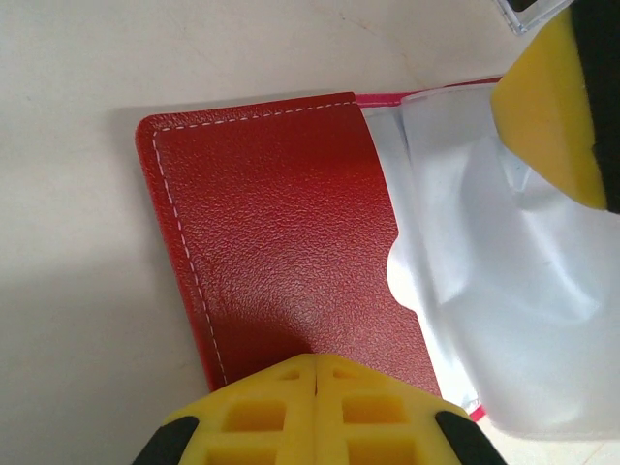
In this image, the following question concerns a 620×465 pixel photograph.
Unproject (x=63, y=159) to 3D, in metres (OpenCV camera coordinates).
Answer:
(-0.053, -0.015, 0.080)

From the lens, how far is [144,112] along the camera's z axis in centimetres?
8.9

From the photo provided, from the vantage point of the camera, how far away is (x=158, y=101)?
90 mm

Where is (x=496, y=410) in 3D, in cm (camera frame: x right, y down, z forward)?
(6.0, 5.8, 12.2)

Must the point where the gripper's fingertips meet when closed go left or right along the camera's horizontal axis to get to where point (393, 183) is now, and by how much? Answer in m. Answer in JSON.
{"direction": "right", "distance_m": 0.022}

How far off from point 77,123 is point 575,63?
9.8 centimetres

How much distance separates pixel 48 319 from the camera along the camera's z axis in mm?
76

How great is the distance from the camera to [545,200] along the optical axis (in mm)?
127

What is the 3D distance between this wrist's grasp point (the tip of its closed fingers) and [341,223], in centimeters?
3.8

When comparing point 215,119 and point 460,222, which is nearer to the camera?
point 215,119

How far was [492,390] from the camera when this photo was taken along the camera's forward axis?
0.12 metres

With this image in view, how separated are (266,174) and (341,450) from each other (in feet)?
0.20

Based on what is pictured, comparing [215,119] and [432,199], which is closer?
[215,119]

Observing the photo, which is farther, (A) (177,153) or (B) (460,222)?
(B) (460,222)

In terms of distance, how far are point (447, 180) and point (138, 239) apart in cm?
8.7

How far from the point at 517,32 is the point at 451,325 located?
12.4 centimetres

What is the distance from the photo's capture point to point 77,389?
3.00 inches

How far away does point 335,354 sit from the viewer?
9.6 centimetres

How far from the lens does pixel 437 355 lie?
0.11m

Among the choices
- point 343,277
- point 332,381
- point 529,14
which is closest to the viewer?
point 332,381

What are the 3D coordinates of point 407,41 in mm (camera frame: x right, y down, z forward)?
(33, -65, 128)

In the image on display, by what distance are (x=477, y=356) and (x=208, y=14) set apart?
0.413 ft

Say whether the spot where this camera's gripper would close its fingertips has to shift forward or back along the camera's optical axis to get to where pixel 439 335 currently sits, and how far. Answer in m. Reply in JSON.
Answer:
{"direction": "forward", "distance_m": 0.020}

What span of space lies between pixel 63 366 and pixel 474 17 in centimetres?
17.1

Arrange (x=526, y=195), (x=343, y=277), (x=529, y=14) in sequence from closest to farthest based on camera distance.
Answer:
(x=343, y=277) → (x=526, y=195) → (x=529, y=14)

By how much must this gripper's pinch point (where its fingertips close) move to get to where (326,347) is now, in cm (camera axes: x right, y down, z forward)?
(0.3, -0.6, 0.2)

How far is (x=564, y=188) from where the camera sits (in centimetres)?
7.6
